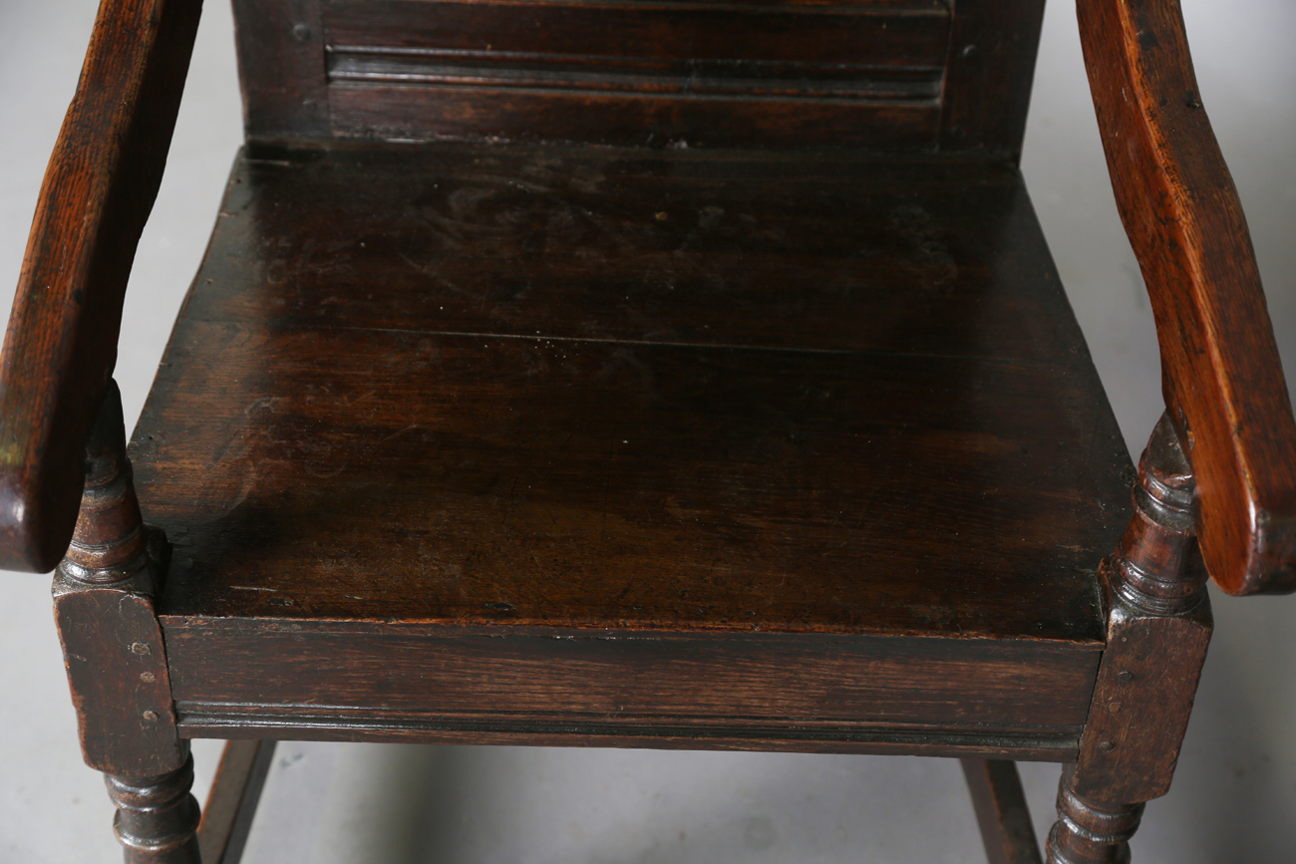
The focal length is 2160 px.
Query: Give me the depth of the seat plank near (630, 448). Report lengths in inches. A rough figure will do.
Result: approximately 46 in
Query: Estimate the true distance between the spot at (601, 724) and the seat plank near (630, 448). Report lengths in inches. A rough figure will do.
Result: approximately 6 in
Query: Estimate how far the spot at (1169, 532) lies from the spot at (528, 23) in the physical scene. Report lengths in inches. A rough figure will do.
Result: approximately 22 in
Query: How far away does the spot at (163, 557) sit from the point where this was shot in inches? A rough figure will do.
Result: approximately 43 in
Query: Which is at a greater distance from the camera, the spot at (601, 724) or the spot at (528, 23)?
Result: the spot at (528, 23)
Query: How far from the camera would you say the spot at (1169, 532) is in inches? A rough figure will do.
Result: approximately 41 in
